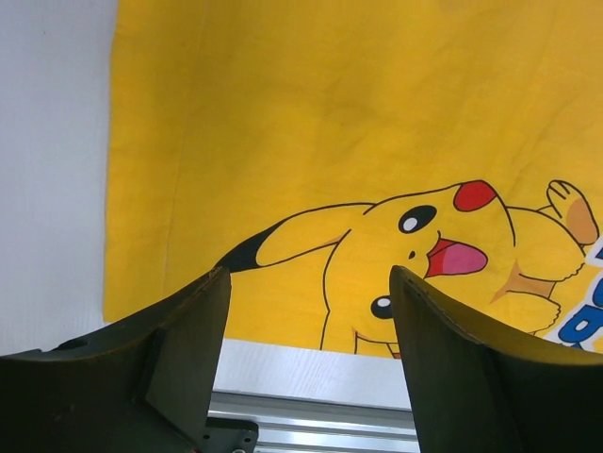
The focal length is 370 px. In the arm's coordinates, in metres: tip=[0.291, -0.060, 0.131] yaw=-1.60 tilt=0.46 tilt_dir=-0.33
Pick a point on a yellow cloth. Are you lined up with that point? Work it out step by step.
Yellow cloth: pixel (262, 112)
Spot straight below the gripper: (286, 186)
Gap right in the image ≈ -0.013 m
Gap up in the image ≈ 0.049 m
Image right, in the arm's axes = (cos(yaw), sin(yaw)) = (cos(-1.60), sin(-1.60)) = (-0.029, -1.000)
Image up, in the arm's axes = (-sin(yaw), cos(yaw)) = (1.000, -0.029)
Move = gap right · image right + gap up · image up = -0.013 · (-0.029, -1.000) + 0.049 · (1.000, -0.029) = (0.049, 0.012) m
New position = tip + move = (0.291, -0.060) + (0.049, 0.012) = (0.340, -0.048) m
Length of the move = √(0.049² + 0.012²) = 0.050 m
Lined up (within 0.02 m)? 0.050 ≥ 0.02, so no
